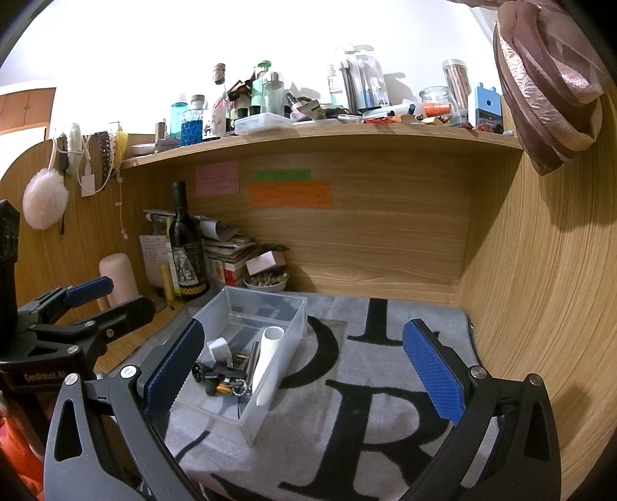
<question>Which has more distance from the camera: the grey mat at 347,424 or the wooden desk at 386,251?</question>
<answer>the wooden desk</answer>
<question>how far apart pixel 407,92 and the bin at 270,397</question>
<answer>approx. 0.629 m</answer>
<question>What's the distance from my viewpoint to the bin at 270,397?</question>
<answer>approx. 0.270 m</answer>
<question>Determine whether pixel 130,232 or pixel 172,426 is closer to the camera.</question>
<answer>pixel 172,426</answer>
